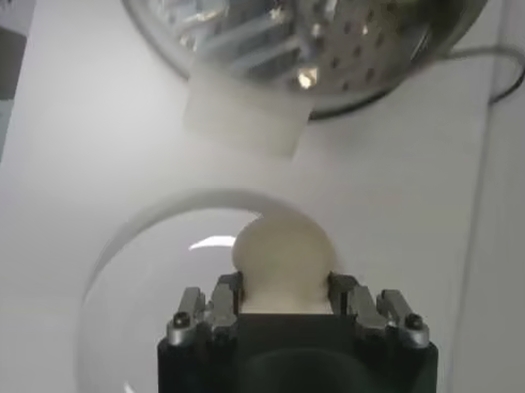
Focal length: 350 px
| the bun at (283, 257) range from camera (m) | 0.220 |
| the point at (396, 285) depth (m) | 0.456 |
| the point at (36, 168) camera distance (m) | 0.400 |
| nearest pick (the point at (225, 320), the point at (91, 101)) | point at (225, 320) |
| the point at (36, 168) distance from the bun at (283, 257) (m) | 0.332 |
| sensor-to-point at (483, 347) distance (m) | 0.451 |
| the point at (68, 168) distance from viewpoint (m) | 0.405 |
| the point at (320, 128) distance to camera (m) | 0.447 |
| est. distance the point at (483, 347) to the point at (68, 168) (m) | 0.565 |
